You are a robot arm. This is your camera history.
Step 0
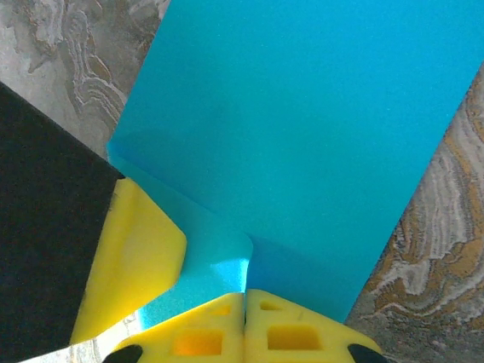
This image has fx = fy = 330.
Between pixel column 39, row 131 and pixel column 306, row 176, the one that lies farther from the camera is pixel column 306, row 176.
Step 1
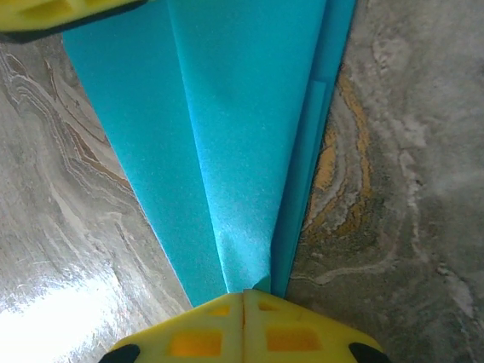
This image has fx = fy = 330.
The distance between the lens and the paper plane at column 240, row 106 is 8.0 cm.
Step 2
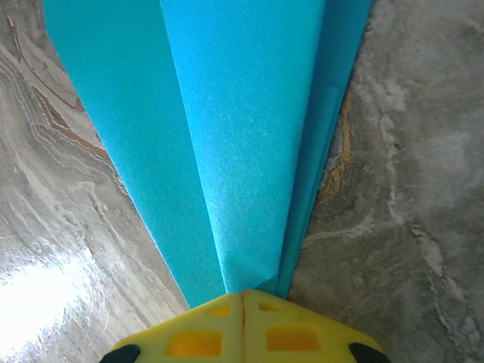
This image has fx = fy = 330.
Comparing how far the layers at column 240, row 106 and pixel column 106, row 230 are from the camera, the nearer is the layers at column 240, row 106.
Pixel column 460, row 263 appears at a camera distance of 6.6 cm.
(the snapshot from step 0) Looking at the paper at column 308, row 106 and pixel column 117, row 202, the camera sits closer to pixel column 117, row 202.
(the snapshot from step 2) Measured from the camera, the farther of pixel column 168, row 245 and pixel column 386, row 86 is pixel column 168, row 245.
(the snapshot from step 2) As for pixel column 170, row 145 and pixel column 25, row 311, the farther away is pixel column 25, row 311.
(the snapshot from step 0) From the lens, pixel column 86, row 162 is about 6.8 cm away.
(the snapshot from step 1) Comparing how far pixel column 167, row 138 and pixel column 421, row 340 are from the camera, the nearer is pixel column 421, row 340.
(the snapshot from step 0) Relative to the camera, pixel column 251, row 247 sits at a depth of 9.7 cm.
